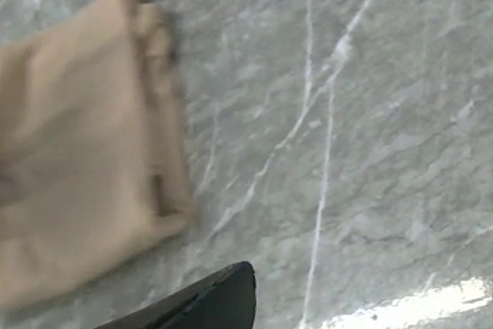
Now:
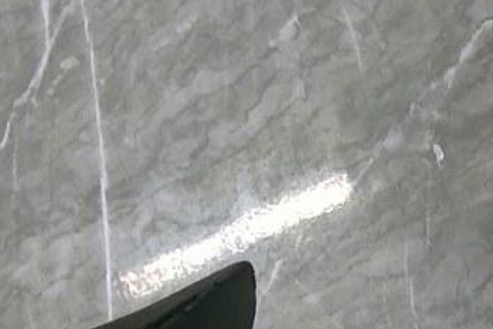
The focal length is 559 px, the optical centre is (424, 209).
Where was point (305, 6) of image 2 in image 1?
[479, 96]
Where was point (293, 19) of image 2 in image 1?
[470, 104]
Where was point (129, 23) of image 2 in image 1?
[359, 100]
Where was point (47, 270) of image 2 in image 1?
[272, 261]
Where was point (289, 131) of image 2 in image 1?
[456, 180]
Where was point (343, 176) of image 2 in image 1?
[490, 216]
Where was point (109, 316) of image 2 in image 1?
[306, 300]
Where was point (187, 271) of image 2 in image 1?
[364, 273]
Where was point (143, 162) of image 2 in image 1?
[351, 193]
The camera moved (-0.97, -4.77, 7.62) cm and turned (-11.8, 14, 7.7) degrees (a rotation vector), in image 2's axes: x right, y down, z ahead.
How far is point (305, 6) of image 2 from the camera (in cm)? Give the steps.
In image 1: (479, 96)
Lens distortion: small
With the camera's turn undone = (479, 96) rotated by (11.8, -14, -7.7) degrees = (315, -30)
Shift in y = -30 - 6 = -36 px
Pixels from centre = -30 - 209 = -239 px
Depth = (focal length * move down - pixels from centre * move ahead) / shift = (559 * (-4.77) - (-239) * 7.62) / (-36) = (-2666.43 - (-1821.18)) / (-36) = -845.25 / (-36) = 23.5 cm
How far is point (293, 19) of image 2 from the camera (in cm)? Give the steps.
In image 1: (470, 104)
Lens distortion: small
With the camera's turn undone = (470, 104) rotated by (11.8, -14, -7.7) degrees = (307, -21)
Shift in y = -21 - 19 = -40 px
Pixels from centre = -21 - 209 = -230 px
Depth = (focal length * move down - pixels from centre * move ahead) / shift = (559 * (-4.77) - (-230) * 7.62) / (-40) = (-2666.43 - (-1752.6)) / (-40) = -913.83 / (-40) = 22.8 cm
